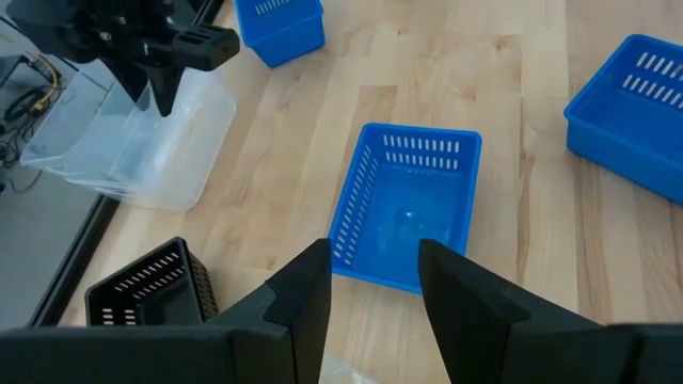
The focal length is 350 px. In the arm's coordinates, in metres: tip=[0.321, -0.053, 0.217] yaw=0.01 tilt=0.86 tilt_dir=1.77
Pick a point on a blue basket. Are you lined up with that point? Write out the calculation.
Blue basket: at (411, 208)
Going straight down, the gripper lands at: (412, 335)
Gap right in the picture ~ 0.011 m
Gap up in the picture ~ 0.121 m
Picture right, in the arm's axes = (cos(yaw), sin(yaw)) = (cos(0.01), sin(0.01)) = (1.000, 0.010)
Picture up, in the arm's axes = (-sin(yaw), cos(yaw)) = (-0.010, 1.000)
Move = gap right * picture right + gap up * picture up = 0.011 * (1.000, 0.010) + 0.121 * (-0.010, 1.000) = (0.010, 0.121) m
Target = tip + move = (0.321, -0.053) + (0.010, 0.121) = (0.331, 0.068) m
Length of the move = sqrt(0.010**2 + 0.121**2) = 0.121 m
Lined up (within 0.02 m)? 0.121 >= 0.02, so no
